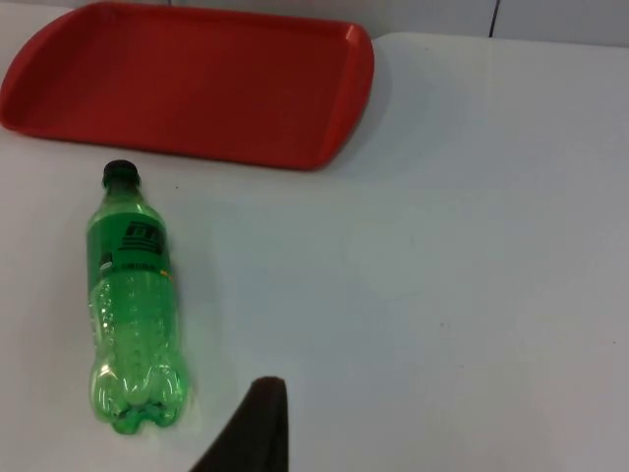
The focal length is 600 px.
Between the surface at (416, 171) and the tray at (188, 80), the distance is 0.278 metres.
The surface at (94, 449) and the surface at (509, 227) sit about 0.373 metres from each other.
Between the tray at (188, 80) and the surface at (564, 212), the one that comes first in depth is the surface at (564, 212).
